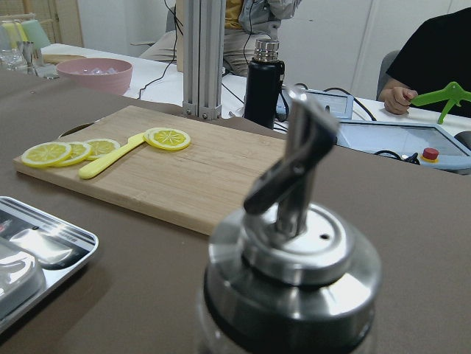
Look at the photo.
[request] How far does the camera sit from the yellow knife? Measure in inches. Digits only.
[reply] 15.7
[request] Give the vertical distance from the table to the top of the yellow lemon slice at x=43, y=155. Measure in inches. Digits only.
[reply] 1.1
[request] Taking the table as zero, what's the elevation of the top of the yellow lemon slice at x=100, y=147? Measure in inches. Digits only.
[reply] 0.9
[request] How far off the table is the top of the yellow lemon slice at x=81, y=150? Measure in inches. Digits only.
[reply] 1.0
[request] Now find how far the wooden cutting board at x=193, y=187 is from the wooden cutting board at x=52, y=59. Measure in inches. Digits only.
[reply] 47.9
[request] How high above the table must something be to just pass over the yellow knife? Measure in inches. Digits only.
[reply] 1.0
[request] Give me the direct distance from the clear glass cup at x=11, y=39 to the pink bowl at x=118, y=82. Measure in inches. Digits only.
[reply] 16.4
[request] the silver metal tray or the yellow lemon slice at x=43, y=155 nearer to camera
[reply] silver metal tray
